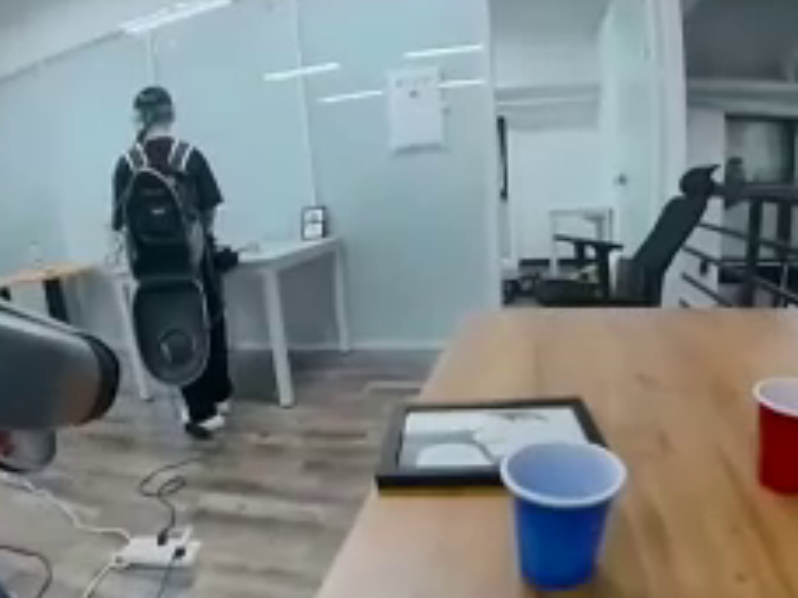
For the blue cup at (558, 484), the width is 58 mm.
The maximum extent of the blue cup at (558, 484) is roughly 93 mm.
